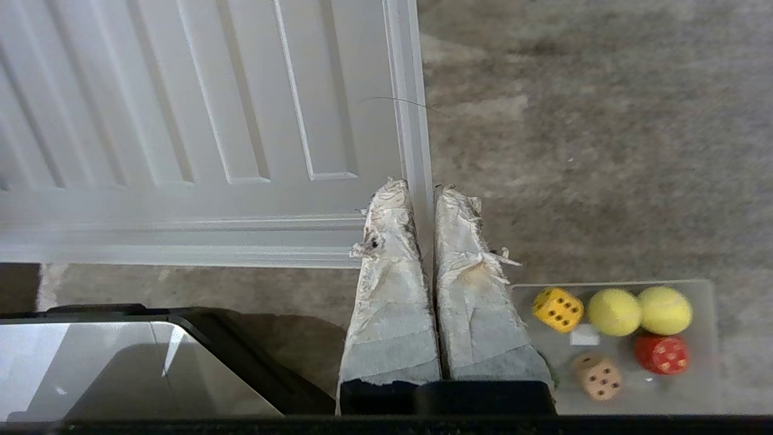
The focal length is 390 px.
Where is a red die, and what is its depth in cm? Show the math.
Position in the image: (662, 353)
Edge pixels: (659, 373), (662, 336)
Apparent span = √((662 - 659)² + (373 - 336)²) = 37 px
Actual span ≈ 5.2 cm
Distance from the camera = focal length × actual span / apparent span = 390 × 5.2 / 37 = 54.8 cm
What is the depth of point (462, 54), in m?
0.630
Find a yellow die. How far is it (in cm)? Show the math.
Position in the image: (557, 309)
Edge pixels: (547, 325), (568, 293)
Apparent span = √((568 - 547)² + (325 - 293)²) = 38 px
Actual span ≈ 5.4 cm
Distance from the camera = focal length × actual span / apparent span = 390 × 5.4 / 38 = 55.4 cm
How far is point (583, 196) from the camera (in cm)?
60.5
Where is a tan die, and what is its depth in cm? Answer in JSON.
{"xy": [598, 377], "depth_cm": 53.8}
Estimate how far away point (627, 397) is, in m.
0.568
